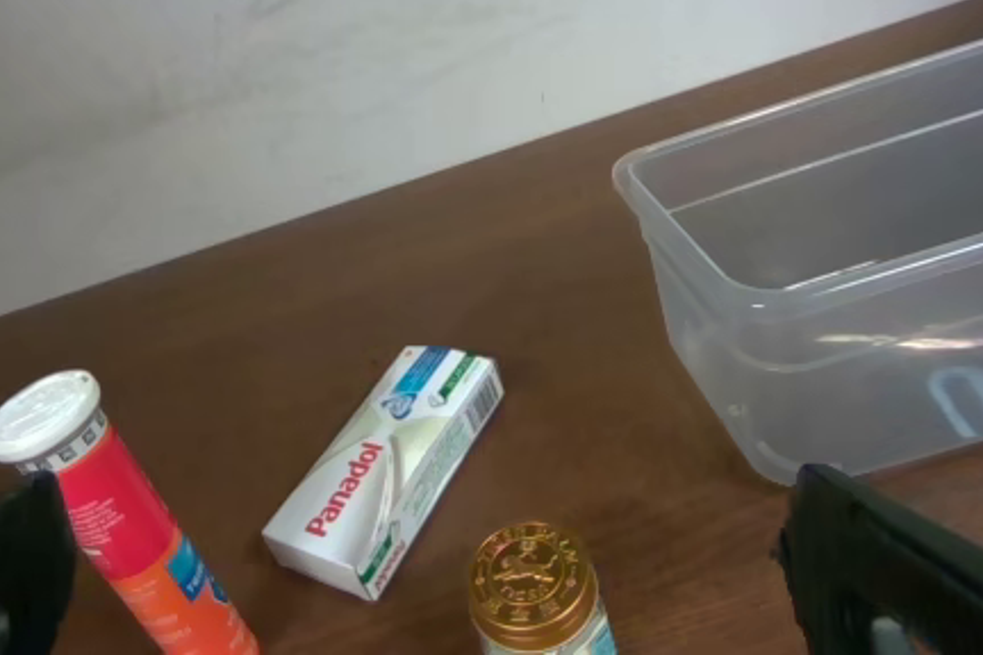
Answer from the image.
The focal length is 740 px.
which object is closer to the fingertips, the white Panadol box @ (x=344, y=528) or the small gold-capped jar @ (x=535, y=606)? just the name please.
Options: the small gold-capped jar | the white Panadol box
Answer: the small gold-capped jar
Which should be considered closer to the gripper's fingertips, the white cap @ (x=35, y=424) or the container @ (x=899, y=226)?
Options: the white cap | the container
Answer: the white cap
